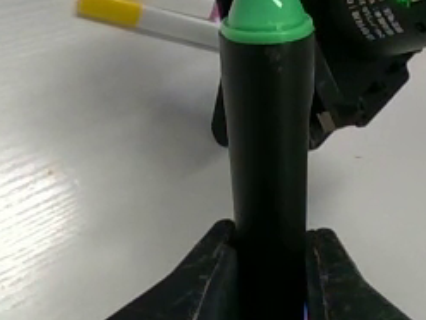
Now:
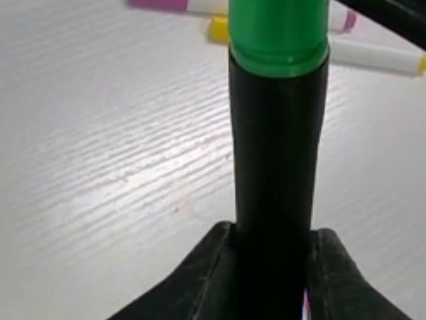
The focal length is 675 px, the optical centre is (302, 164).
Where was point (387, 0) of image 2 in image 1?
moved
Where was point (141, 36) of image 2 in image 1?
[4, 3]
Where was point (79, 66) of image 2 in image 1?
out of view
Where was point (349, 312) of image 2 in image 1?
on the gripper
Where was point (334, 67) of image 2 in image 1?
[204, 50]
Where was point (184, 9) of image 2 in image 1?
out of view
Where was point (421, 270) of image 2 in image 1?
hidden
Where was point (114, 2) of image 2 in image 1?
out of view
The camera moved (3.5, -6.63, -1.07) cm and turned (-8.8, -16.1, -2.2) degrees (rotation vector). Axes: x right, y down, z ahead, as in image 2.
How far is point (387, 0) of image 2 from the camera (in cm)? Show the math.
In image 1: it moved, so can't triangulate
Depth by eye ≈ 8.3 cm
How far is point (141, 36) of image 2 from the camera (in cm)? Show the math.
In image 1: (4, 3)
Lens distortion: small
Without the rotation = (4, 3) rotated by (8.8, 16.1, 2.2) degrees = (210, -102)
Shift in y = -102 - 36 = -138 px
Pixels from centre = -102 - 164 = -266 px
Depth = (focal length × move down - pixels from centre × move ahead) / shift = (675 × (-6.63) - (-266) × (-1.07)) / (-138) = (-4475.25 - 284.62) / (-138) = -4759.87 / (-138) = 34.5 cm
